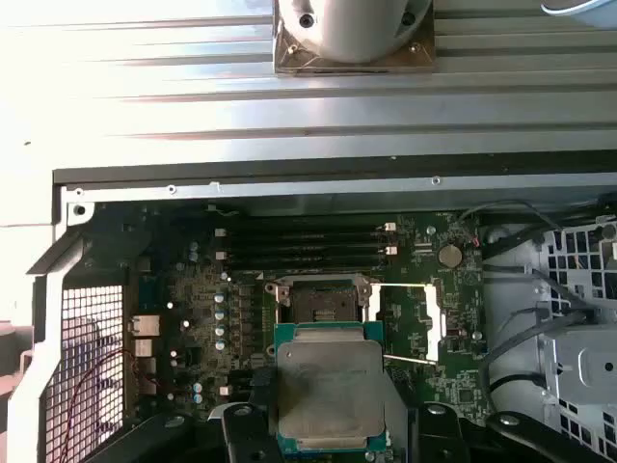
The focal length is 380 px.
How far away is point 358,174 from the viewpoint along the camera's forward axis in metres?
0.198

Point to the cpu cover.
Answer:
(432, 324)

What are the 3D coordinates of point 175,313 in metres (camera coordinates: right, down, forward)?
(-0.117, 0.069, 0.342)

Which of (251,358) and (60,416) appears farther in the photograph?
(251,358)

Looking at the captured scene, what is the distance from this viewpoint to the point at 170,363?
33.3cm

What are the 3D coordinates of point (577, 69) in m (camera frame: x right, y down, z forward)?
(0.269, -0.164, 0.374)

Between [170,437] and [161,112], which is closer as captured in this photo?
[170,437]

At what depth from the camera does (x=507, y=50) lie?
379 mm

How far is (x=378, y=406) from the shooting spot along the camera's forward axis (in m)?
0.157

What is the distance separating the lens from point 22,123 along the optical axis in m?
0.386

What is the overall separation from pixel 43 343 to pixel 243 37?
1.083 ft

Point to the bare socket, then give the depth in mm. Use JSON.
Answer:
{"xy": [318, 302], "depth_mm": 338}

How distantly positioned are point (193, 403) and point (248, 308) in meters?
0.097

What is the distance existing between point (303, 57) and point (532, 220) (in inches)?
10.57

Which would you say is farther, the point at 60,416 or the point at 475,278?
the point at 475,278

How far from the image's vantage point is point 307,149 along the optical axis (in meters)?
0.376

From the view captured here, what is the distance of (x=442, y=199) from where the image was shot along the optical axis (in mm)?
299

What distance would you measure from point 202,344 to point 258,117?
0.735 ft

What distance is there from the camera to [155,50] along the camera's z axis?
15.39 inches
